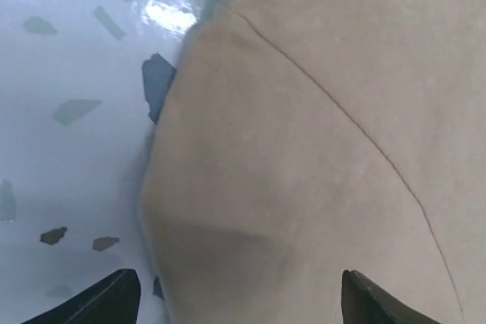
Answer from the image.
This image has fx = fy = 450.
fingertip plane to the tan cloth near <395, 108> (mm): 67
the tan cloth L-R distance from jaws (mm): right by 62
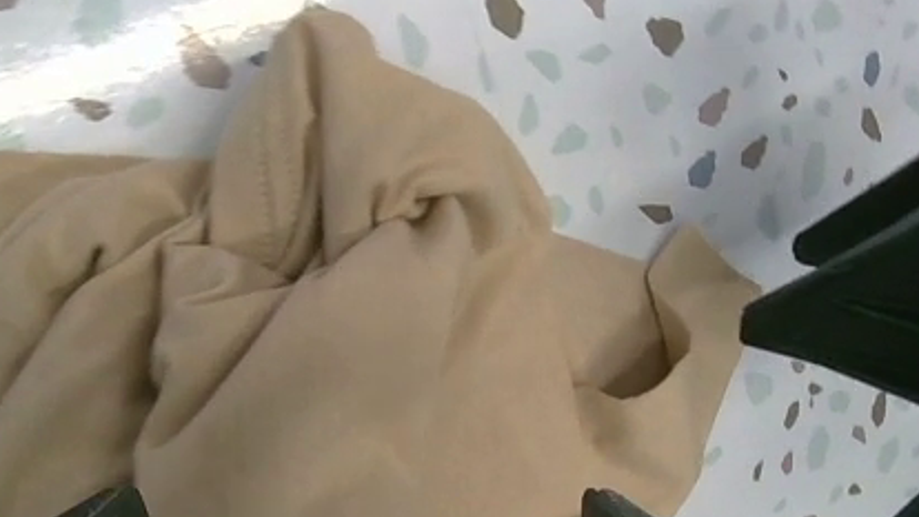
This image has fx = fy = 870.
fingertip plane to the tan cloth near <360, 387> (mm): 53
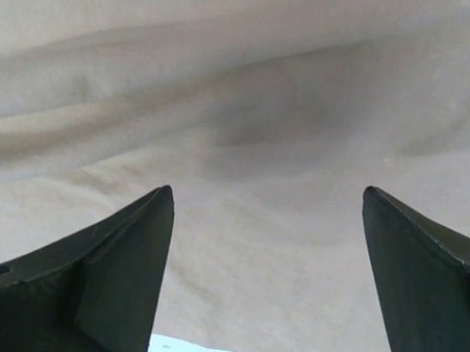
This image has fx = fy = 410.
fingertip plane to the tan cloth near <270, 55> (mm): 38
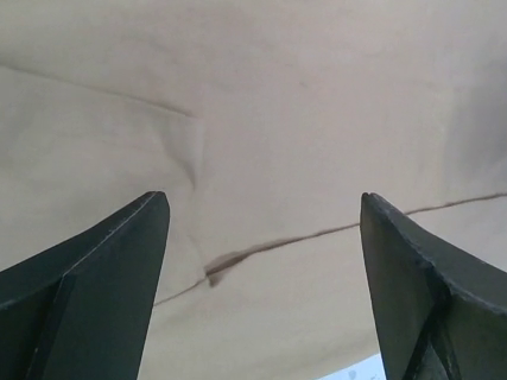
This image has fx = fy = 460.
fingertip plane to the tan cloth near <353, 49> (mm): 172
